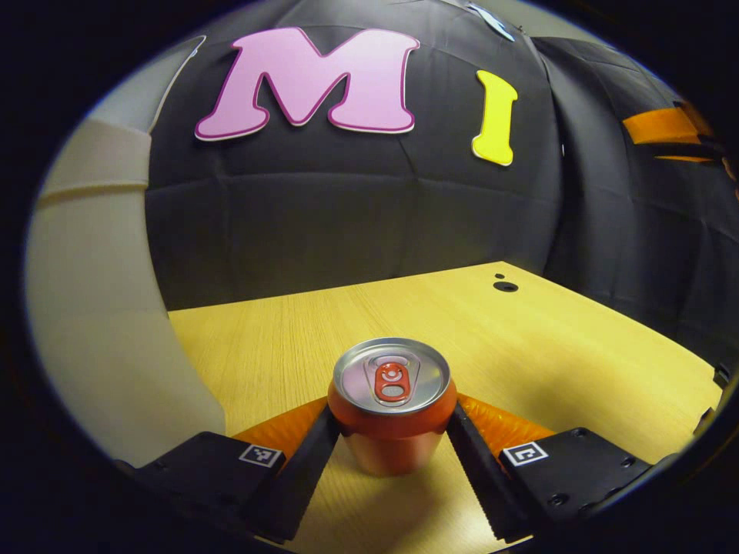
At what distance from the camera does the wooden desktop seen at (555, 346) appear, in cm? ~29.6cm
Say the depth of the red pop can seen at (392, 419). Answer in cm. ~8.9cm
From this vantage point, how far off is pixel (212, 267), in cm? ~38.6cm
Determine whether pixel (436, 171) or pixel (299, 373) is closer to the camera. pixel (299, 373)
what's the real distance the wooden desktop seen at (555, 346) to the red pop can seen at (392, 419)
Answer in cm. ~35.8cm
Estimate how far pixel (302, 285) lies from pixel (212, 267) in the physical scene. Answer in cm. ~18.6cm
